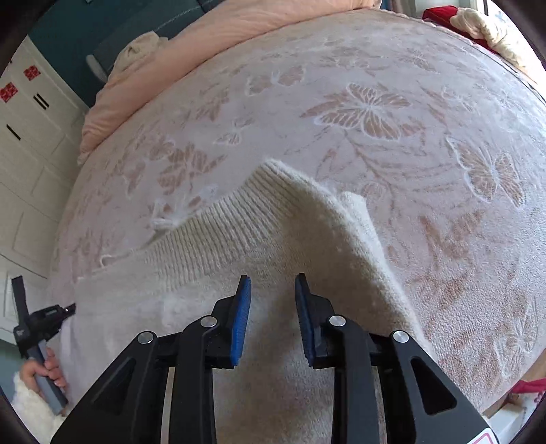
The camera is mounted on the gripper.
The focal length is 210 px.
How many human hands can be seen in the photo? One hand can be seen, at the lower left.
Tell me the distance from the camera to the point at (259, 232). Answer in centimetres. Roughly is fine. Number only. 16
Distance of the spot at pixel (202, 299) from the lens in centimetres? Roughly is fine. Number only. 15
Estimate the distance between the camera and the blanket at (426, 153). Answer in centimetres. Roughly is fine. Number only. 16
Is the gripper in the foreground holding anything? No, the fingers in the foreground are open over the beige cloth and don't appear to be gripping anything.
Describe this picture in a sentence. A rumpled beige cloth lies on a bed with a pale floral cover, with dark gripper fingers in front and a peach cover bunched along the far side.
